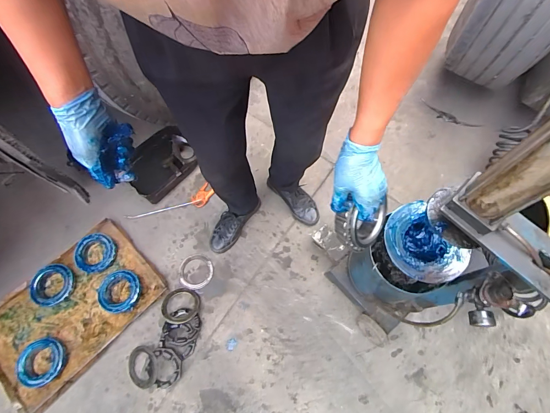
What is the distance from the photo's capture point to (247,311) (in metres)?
1.069

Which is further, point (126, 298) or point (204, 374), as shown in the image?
point (126, 298)

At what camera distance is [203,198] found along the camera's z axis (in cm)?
121.2

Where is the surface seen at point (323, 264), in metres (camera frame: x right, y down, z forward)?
(0.174, 0.208, 1.117)

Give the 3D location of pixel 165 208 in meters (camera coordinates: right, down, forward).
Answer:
(-0.425, 0.008, 1.214)

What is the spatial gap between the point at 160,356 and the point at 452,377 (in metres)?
0.925

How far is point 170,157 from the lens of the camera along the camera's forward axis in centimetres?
125.6

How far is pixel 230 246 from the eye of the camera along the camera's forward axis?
45.30 inches

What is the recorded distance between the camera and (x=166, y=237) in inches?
45.77

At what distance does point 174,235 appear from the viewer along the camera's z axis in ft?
3.832

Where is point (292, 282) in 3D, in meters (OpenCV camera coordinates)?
(0.062, 0.272, 1.107)

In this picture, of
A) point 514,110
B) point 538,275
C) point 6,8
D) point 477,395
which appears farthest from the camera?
point 514,110

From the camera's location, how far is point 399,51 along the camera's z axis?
0.341 meters

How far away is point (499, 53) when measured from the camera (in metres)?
0.966

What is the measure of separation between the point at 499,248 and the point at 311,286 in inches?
27.01

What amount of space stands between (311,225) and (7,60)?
1293 millimetres

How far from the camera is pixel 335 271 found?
104.6cm

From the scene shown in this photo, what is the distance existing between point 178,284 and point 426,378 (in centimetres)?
86.7

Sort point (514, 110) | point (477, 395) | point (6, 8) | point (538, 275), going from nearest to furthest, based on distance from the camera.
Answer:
point (6, 8) < point (538, 275) < point (477, 395) < point (514, 110)

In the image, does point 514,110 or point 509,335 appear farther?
point 514,110

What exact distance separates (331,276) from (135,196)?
80.0 centimetres

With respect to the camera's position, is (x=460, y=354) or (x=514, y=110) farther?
(x=514, y=110)

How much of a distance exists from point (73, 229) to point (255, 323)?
78.5 centimetres
